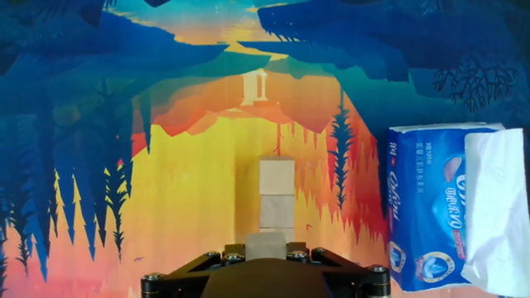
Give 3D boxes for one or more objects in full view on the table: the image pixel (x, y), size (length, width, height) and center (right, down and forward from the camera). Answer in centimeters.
blue tissue pack: [426, 180]; [13.9, 7.8, 5.3]; [14.8, 4.8, 32.6] cm

